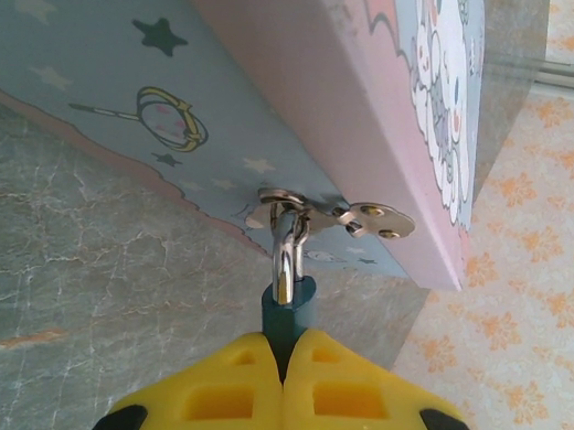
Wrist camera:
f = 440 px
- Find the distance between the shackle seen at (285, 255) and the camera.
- About 3.6 in
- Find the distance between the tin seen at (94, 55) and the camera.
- About 2.6 in
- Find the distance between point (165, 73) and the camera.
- About 2.6 in
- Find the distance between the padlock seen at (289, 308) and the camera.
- About 3.5 in
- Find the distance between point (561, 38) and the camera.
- About 25.1 in
